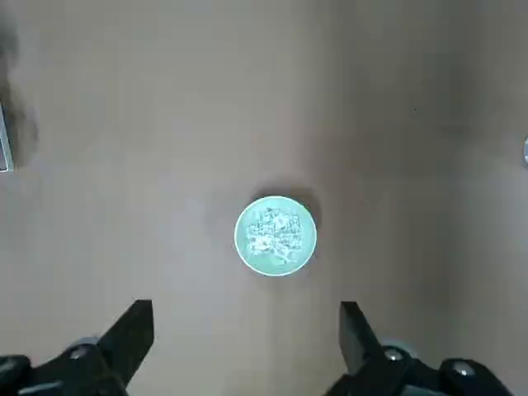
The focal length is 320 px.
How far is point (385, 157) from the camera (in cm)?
56.4
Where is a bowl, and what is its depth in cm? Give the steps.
Position in the image: (275, 234)
Edges: (234, 236), (317, 236)
Apparent span = 317 − 234 = 83 px
Physical span ≈ 14.2 cm
Depth = focal length × physical span ÷ apparent span = 320 × 14.2 ÷ 83 = 54.7 cm
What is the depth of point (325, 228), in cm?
58.1
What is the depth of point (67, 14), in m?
0.55
